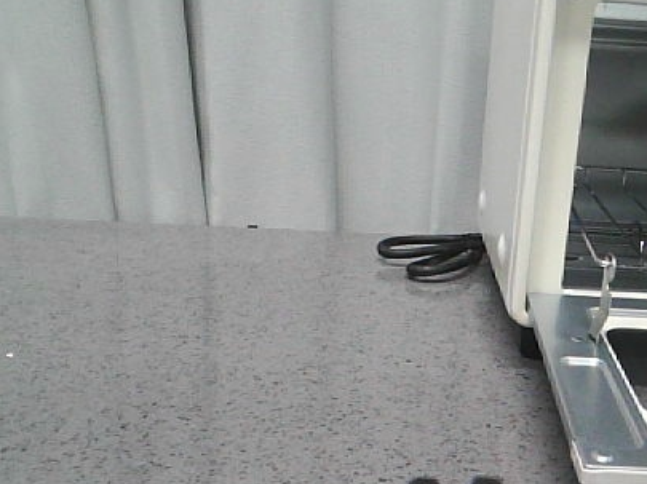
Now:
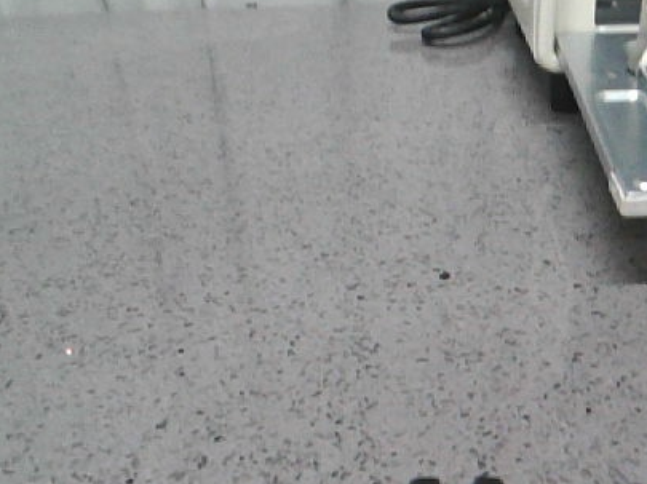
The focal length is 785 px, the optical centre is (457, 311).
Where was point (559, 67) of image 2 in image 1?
[529, 323]
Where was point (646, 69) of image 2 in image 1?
[606, 335]
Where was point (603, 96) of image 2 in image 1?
[566, 361]
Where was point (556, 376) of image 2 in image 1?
out of view
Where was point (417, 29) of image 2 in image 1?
[403, 264]
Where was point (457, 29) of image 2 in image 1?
[439, 268]
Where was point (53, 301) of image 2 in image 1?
out of view
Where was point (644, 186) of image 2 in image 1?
[601, 458]
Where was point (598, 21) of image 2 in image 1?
[565, 285]
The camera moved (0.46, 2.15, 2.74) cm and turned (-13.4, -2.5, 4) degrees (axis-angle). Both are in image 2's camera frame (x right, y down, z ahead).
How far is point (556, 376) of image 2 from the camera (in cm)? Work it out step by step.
Same point in image 1: out of view, so can't triangulate
Depth by eye ≈ 22.1 cm
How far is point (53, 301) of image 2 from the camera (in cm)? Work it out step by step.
Same point in image 1: out of view, so can't triangulate
Depth by eye ≈ 25.9 cm
